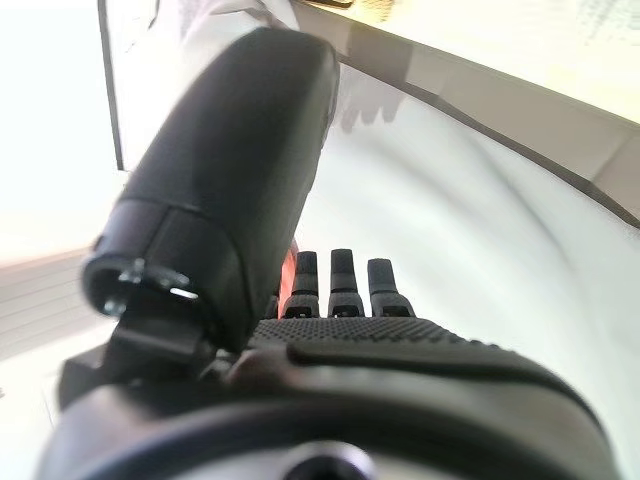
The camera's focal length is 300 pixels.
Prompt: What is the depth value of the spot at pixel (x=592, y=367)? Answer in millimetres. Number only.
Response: 253

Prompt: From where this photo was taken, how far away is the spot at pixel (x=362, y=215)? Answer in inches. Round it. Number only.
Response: 15

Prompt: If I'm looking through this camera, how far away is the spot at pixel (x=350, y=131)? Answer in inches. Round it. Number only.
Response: 17

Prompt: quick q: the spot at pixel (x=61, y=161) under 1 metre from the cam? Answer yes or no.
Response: no

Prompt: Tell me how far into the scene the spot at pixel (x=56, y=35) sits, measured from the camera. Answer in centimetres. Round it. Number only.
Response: 209

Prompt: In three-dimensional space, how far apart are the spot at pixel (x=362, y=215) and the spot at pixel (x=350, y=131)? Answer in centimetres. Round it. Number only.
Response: 13

